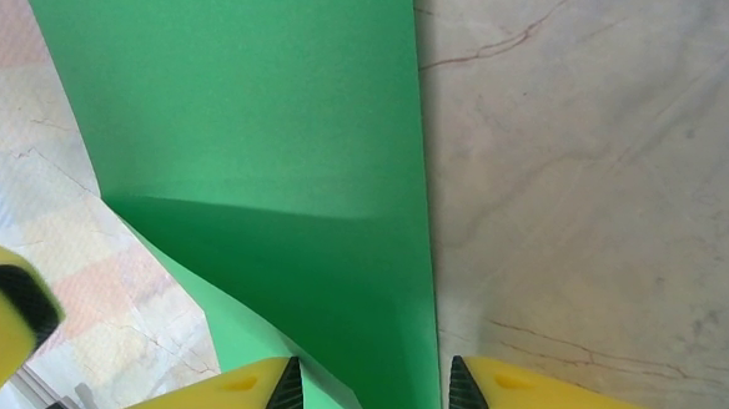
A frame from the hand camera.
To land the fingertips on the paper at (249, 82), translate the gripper 2.6 centimeters left, 4.9 centimeters up and 3.4 centimeters forward.
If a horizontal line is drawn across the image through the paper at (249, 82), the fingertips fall below it.
